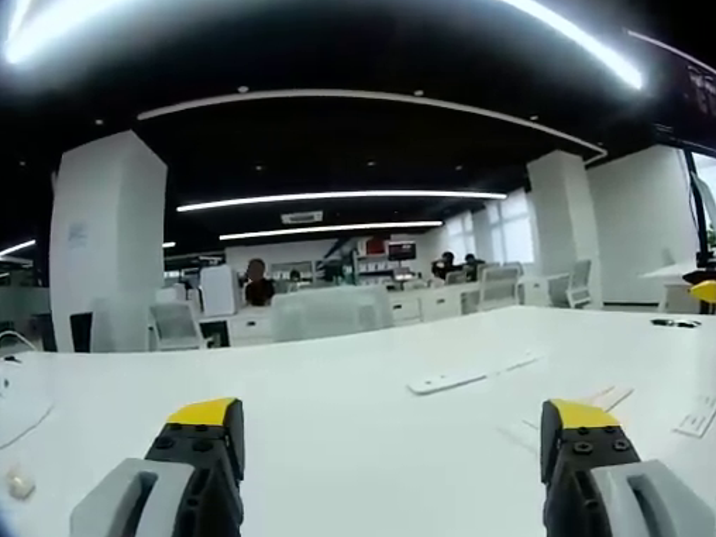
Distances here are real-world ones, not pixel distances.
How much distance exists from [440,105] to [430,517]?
326.1 centimetres

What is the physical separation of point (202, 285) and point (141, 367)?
1.65 meters

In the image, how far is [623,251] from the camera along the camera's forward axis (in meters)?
3.17

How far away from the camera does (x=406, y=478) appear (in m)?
0.22

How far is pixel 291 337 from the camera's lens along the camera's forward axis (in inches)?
44.33

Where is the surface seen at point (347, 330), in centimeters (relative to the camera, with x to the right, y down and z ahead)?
(-4.3, 24.1, 114.7)

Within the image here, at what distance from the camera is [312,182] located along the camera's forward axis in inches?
175.27

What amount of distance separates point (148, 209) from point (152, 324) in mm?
1472

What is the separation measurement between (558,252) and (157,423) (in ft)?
14.73

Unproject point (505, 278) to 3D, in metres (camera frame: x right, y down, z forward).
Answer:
(1.530, 0.089, 2.835)

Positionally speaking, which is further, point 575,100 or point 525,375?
point 575,100

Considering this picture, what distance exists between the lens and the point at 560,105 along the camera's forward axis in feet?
7.82

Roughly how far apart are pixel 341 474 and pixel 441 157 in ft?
14.06

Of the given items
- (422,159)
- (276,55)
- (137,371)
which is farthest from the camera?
(422,159)

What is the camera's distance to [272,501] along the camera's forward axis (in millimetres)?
197

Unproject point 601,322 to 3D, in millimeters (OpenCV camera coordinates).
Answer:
(759, 158, 693)

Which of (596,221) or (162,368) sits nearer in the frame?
(162,368)

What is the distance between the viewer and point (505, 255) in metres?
5.06

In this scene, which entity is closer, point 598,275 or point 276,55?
point 276,55

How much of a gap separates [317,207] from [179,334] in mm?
3497

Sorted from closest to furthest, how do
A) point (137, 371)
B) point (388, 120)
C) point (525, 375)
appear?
1. point (525, 375)
2. point (137, 371)
3. point (388, 120)

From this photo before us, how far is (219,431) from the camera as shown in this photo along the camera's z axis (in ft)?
0.27

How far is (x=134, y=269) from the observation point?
2.28 metres
